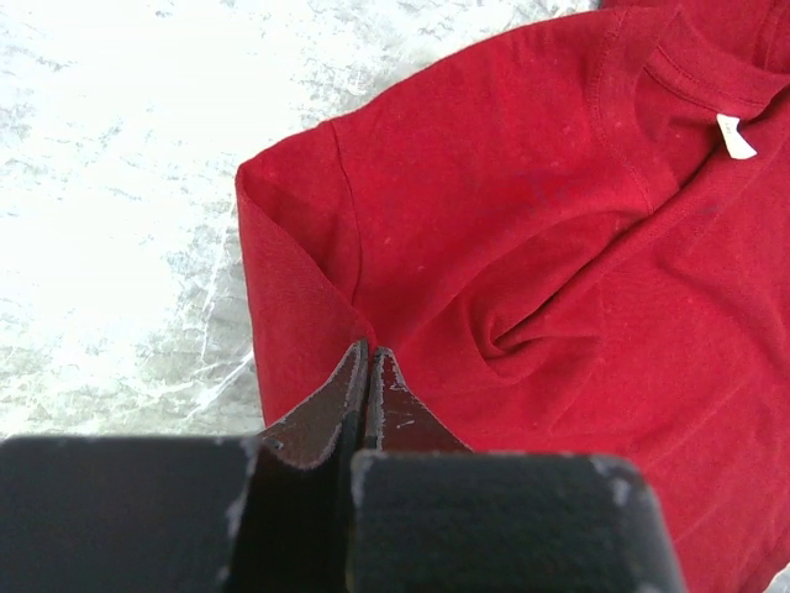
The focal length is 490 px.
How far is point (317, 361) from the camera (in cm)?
17.3
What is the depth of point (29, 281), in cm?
20.4
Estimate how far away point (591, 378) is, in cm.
29.7
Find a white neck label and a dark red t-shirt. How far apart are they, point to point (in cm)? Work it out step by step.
White neck label: pixel (737, 137), depth ≈ 27.0 cm
Dark red t-shirt: pixel (531, 247), depth ≈ 25.7 cm
Offset across the image ≈ 13.7 cm
Depth offset = 27.0 - 25.7 = 1.3 cm
Total distance = √(offset across the image² + depth offset²) = √(13.7² + 1.3²) = 13.8 cm
